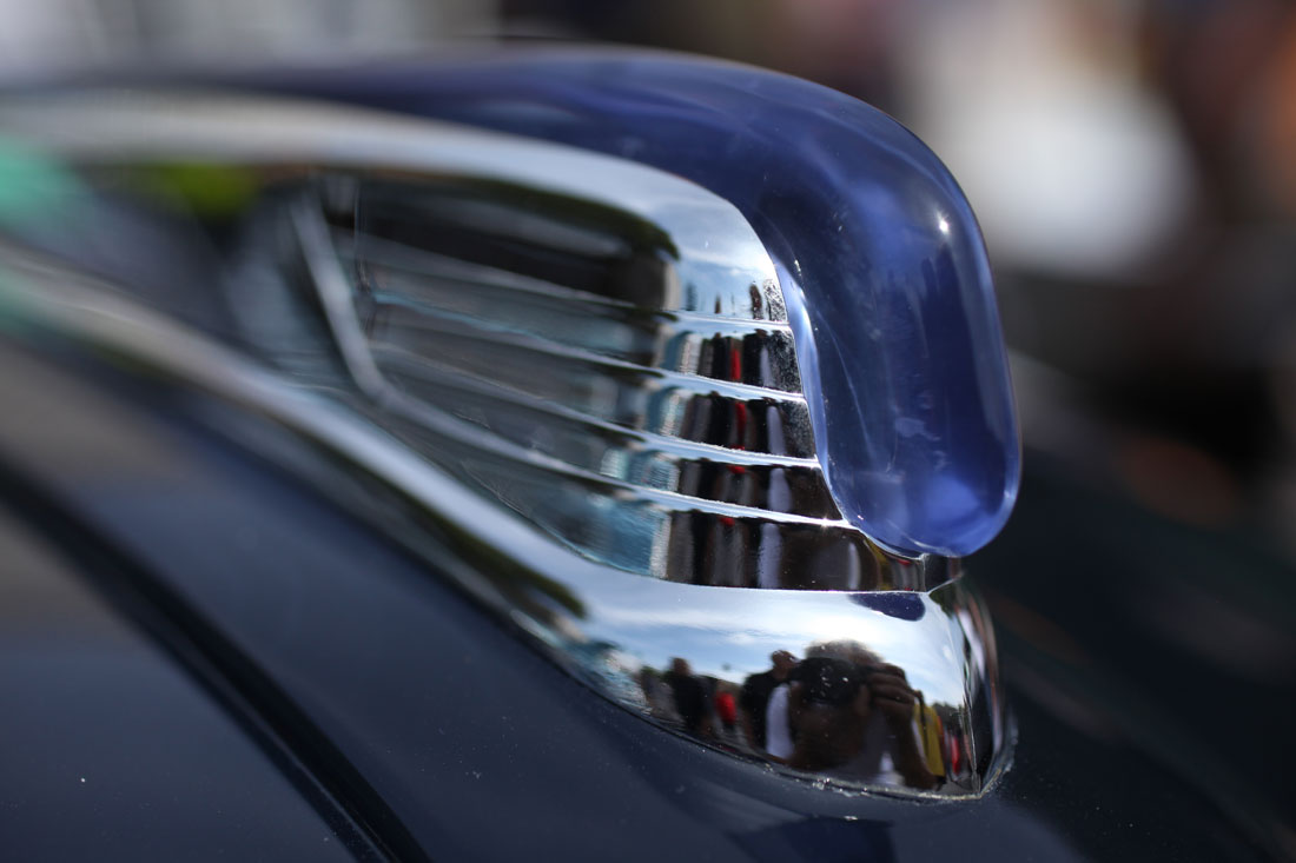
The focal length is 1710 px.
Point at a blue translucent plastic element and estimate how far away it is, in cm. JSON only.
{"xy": [821, 247], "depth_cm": 23.6}
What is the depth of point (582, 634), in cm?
25.6
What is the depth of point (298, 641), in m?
0.260
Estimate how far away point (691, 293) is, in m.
0.245
